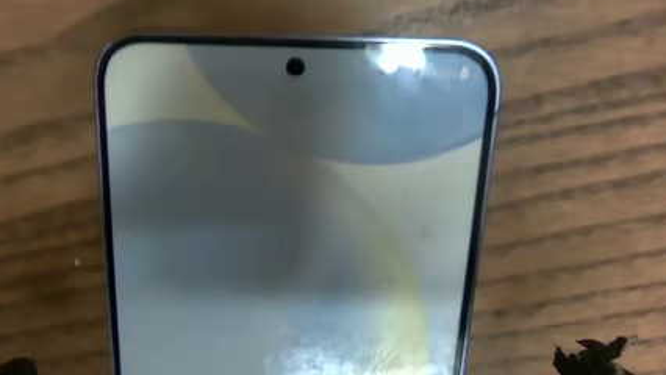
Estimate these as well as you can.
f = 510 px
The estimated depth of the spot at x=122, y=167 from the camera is 9.5 centimeters.
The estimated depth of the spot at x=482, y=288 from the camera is 11.5 centimeters.
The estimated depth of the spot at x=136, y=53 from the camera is 9.1 centimeters.
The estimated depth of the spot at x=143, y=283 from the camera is 10.1 centimeters.
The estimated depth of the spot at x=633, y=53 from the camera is 10.7 centimeters.
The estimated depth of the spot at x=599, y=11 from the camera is 10.5 centimeters.
